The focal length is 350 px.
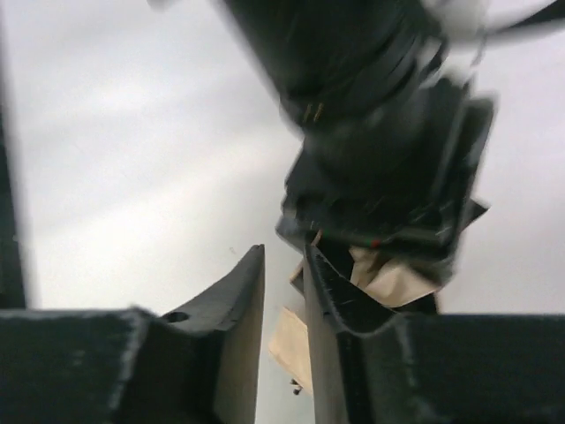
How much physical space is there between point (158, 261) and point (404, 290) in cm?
16.4

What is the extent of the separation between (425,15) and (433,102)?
45 millimetres

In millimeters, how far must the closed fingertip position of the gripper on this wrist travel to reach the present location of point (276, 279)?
93

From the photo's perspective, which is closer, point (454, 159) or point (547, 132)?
point (454, 159)

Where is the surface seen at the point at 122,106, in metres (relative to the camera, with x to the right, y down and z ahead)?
(-0.134, -0.084, 0.285)

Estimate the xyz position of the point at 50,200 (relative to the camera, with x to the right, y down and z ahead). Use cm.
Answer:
(-17.2, -0.5, 25.2)

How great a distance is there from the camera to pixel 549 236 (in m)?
0.257

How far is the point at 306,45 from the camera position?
10.6cm

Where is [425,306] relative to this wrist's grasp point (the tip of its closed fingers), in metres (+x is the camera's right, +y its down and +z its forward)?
(0.072, 0.032, 0.020)

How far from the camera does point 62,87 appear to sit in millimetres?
290

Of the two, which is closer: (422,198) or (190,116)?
(422,198)

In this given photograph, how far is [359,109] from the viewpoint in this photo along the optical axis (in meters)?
0.124

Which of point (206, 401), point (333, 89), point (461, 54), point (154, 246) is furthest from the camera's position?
point (461, 54)

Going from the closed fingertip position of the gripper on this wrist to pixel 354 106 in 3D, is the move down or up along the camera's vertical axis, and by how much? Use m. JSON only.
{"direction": "up", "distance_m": 0.053}

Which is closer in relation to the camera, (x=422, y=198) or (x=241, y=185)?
(x=422, y=198)

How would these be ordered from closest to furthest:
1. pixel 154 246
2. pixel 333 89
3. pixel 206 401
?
pixel 206 401, pixel 333 89, pixel 154 246

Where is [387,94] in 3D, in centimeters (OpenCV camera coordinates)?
(3.7, -4.1, 12.5)

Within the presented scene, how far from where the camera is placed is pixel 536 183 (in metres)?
0.273

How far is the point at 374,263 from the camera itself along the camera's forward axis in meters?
0.158

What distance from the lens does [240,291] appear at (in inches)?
3.71

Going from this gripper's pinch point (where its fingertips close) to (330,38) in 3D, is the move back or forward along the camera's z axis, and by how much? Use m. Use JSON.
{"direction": "back", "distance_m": 0.045}

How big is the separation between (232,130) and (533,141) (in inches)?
9.94

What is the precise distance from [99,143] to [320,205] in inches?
7.96

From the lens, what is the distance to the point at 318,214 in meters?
0.161

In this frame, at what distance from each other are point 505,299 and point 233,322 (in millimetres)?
238

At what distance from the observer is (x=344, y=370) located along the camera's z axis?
5.5 centimetres

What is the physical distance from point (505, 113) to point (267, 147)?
0.211 meters
